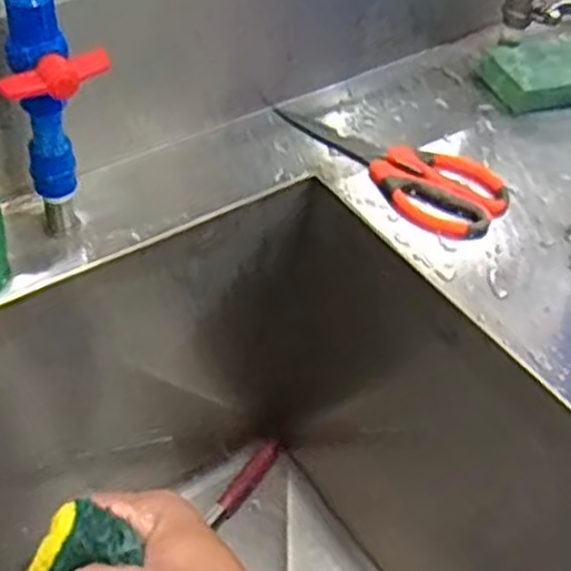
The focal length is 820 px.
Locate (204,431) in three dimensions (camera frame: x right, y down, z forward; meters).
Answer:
(-0.092, 0.166, 0.935)

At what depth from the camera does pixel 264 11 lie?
0.63m

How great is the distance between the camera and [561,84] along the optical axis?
2.397 ft

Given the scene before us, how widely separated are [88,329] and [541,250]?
0.56 metres

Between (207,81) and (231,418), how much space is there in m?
0.42

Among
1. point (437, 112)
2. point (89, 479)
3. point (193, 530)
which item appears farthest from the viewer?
point (89, 479)

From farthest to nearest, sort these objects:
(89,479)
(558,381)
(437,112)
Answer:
(89,479) > (437,112) > (558,381)

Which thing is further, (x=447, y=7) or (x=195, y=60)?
(x=447, y=7)

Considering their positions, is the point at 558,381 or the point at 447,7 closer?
the point at 558,381

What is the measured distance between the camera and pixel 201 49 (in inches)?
24.85

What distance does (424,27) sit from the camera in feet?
2.52

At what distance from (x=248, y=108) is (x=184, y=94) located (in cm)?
6.5

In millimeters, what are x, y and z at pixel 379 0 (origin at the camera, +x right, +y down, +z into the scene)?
(81, -246, 710)

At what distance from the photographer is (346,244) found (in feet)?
2.13

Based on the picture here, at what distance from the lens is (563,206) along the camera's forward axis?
668 millimetres

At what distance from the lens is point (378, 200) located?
644 mm

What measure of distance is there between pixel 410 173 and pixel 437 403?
7.18 inches

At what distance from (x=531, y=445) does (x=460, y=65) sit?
0.37 m

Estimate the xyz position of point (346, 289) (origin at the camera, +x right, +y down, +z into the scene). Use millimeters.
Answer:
(50, 4, 685)

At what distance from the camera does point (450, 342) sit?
1.957 feet

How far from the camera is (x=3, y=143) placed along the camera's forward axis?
1.849 feet

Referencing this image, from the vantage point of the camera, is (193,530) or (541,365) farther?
(541,365)

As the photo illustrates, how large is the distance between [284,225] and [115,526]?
380mm
